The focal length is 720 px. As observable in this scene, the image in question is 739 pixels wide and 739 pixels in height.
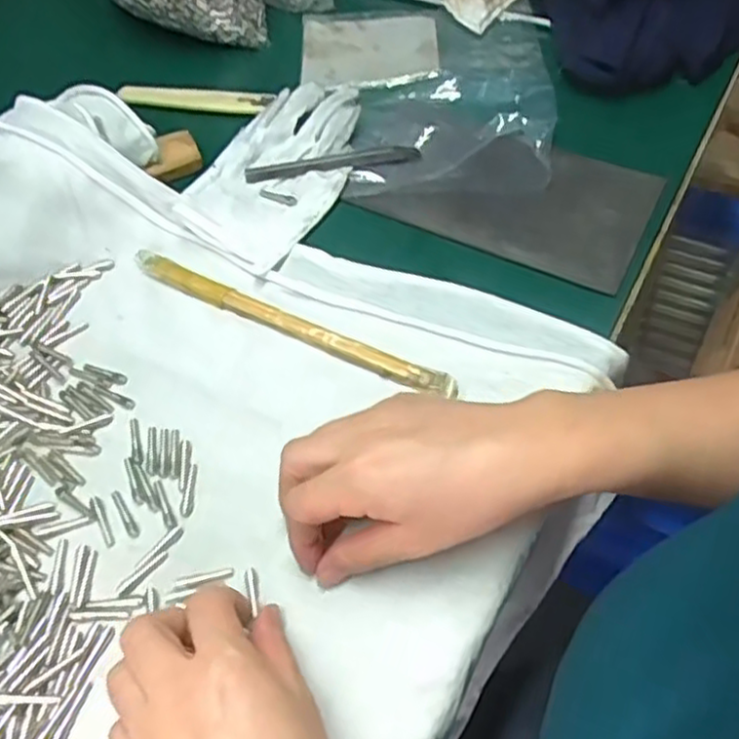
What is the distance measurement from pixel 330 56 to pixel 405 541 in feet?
1.428

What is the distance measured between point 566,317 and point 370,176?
174mm

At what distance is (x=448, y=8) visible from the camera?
0.604 m

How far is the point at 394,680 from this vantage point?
1.087ft

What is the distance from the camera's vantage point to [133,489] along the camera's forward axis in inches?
15.36

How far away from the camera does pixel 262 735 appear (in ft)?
0.878

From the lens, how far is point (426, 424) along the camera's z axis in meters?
0.325

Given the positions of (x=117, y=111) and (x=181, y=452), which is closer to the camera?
(x=181, y=452)

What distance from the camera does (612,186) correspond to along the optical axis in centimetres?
48.3

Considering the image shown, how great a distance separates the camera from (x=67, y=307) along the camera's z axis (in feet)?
1.504

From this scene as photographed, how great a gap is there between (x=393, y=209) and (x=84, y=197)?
205 mm

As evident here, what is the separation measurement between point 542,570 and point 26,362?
0.340m

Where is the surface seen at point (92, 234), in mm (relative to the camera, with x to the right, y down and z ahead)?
(-183, -89, 474)

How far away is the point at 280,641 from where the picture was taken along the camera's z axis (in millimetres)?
325

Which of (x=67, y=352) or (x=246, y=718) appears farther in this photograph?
(x=67, y=352)

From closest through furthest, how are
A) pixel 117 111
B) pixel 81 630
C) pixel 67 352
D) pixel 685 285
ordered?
pixel 81 630, pixel 67 352, pixel 117 111, pixel 685 285

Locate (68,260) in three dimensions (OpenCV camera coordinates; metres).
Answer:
(-0.199, -0.072, 0.474)

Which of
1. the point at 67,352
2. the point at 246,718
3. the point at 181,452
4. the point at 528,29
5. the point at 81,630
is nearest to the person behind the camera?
the point at 246,718

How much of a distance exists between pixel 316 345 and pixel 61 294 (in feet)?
0.568

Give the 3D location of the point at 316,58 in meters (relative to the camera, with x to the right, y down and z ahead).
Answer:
(-0.044, -0.256, 0.591)

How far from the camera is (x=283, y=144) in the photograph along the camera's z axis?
52.3 centimetres

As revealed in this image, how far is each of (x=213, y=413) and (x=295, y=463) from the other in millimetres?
90

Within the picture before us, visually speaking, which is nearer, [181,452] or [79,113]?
[181,452]
